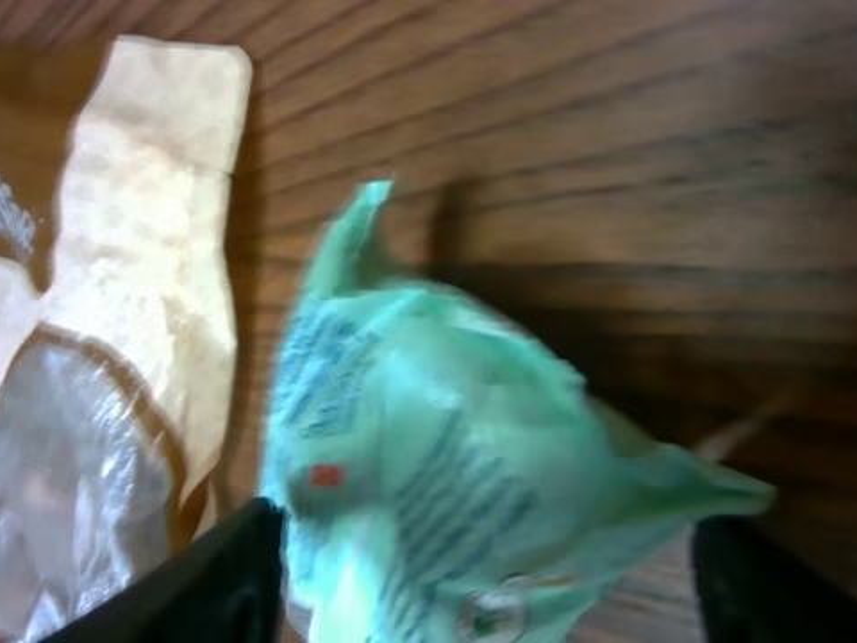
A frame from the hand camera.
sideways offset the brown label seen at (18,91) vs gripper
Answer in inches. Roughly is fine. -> Close to 5 in left.
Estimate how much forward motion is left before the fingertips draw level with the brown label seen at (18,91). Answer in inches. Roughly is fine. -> 3 in.
